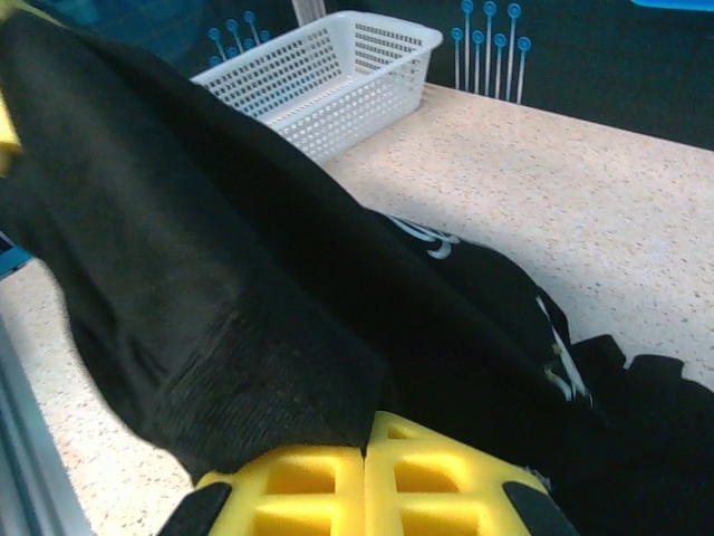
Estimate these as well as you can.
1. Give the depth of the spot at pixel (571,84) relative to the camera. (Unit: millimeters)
564 millimeters
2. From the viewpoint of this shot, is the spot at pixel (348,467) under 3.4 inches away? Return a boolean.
true
